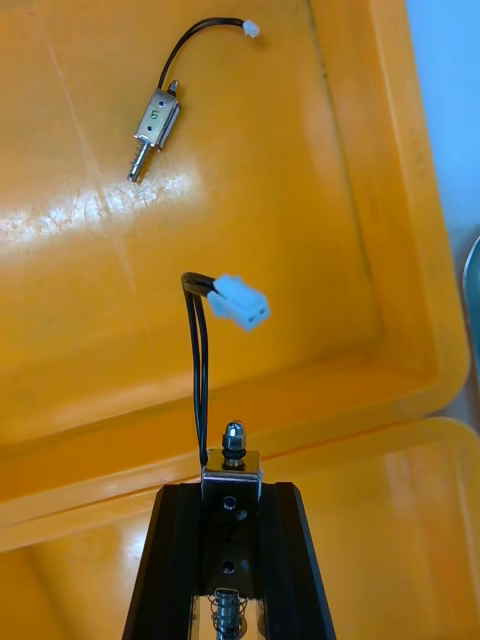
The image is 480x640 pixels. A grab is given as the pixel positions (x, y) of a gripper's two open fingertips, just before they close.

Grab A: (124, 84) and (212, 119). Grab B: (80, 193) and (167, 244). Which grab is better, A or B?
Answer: A

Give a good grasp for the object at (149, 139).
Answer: [[123, 125], [179, 155]]

